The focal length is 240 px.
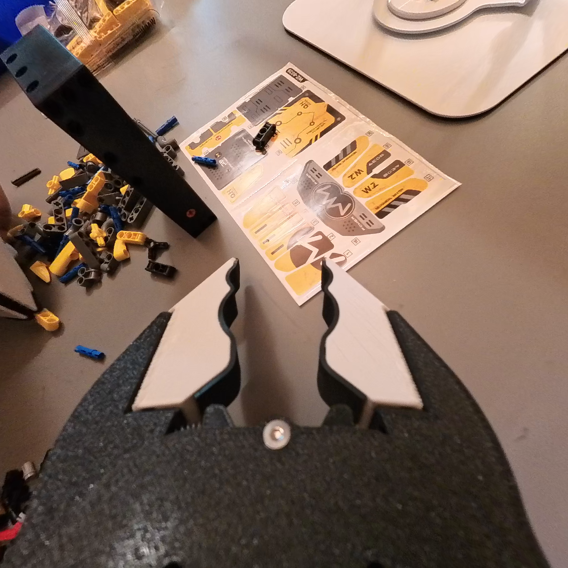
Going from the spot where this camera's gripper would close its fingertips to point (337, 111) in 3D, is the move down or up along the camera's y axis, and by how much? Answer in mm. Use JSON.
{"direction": "up", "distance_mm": 125}

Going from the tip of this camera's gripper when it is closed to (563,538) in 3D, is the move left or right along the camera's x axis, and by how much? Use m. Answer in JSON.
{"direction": "right", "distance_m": 0.115}

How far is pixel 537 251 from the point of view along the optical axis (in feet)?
0.43

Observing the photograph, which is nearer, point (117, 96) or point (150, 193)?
point (150, 193)

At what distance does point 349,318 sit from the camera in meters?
0.09

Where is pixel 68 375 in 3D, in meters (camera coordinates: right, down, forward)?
(-0.156, 0.066, 0.172)

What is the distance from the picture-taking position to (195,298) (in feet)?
0.33

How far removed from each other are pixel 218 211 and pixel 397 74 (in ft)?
0.58

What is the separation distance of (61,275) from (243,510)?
243 mm

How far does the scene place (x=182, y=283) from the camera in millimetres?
176

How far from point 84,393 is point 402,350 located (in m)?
0.20

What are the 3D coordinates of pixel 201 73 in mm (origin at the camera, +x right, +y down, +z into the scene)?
(-86, -218, 246)

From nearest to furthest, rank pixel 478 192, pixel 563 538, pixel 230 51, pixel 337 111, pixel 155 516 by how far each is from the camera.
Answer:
pixel 155 516 < pixel 563 538 < pixel 478 192 < pixel 337 111 < pixel 230 51

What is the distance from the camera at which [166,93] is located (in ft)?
0.81

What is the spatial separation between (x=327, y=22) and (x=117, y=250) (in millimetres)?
278

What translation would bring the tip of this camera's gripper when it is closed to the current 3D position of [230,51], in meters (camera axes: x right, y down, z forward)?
(-0.055, -0.226, 0.094)

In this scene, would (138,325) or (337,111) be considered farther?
(337,111)

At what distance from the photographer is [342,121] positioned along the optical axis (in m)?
0.19

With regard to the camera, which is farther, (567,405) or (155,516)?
(567,405)

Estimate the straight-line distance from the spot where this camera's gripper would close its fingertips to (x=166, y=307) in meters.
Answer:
0.09

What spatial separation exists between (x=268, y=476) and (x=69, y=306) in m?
0.22

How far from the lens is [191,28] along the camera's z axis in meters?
0.28

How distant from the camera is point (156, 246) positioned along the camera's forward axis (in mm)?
186

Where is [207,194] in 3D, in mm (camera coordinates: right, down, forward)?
(-63, -73, 196)

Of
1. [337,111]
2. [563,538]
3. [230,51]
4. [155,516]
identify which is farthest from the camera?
[230,51]

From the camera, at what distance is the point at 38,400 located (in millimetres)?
171

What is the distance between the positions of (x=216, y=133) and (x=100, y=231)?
0.13 metres
